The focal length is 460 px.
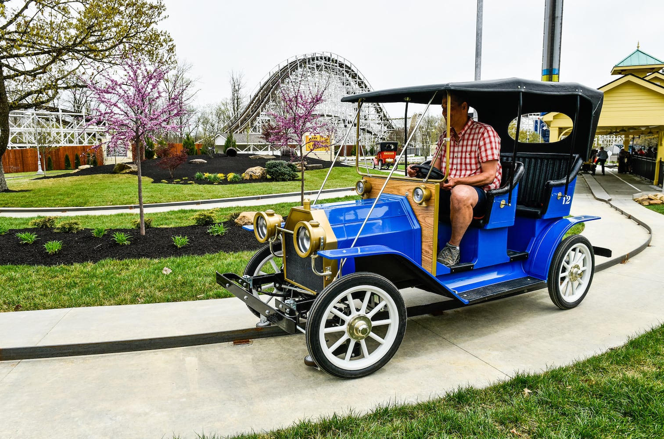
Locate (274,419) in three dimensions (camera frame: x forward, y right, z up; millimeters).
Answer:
(3221, -405, -1402)

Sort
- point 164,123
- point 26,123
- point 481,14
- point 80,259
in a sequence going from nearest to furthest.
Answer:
point 80,259 → point 164,123 → point 481,14 → point 26,123

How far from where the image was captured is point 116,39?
15508 millimetres

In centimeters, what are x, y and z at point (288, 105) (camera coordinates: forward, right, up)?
(1623, -152, 403)

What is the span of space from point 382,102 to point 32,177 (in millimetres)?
28415

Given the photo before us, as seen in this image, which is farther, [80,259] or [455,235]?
[80,259]

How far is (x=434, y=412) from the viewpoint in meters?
3.23

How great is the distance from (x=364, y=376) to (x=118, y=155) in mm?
36361

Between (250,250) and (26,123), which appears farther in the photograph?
(26,123)

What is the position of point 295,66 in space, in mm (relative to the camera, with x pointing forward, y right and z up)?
(50500, -4044, 16827)

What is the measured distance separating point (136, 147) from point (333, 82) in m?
46.8

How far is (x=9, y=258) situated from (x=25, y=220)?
470 centimetres

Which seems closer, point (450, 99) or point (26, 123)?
point (450, 99)

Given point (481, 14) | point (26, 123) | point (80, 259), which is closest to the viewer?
point (80, 259)

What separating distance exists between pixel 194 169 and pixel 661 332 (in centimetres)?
2496

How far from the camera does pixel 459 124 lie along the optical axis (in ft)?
16.0

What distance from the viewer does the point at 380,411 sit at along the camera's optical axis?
3.23 meters

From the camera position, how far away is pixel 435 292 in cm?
445

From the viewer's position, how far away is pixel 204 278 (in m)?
6.30

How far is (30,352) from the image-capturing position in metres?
4.23

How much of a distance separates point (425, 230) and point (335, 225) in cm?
92

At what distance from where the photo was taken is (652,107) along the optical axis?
17719mm

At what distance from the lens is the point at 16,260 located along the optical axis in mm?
7262
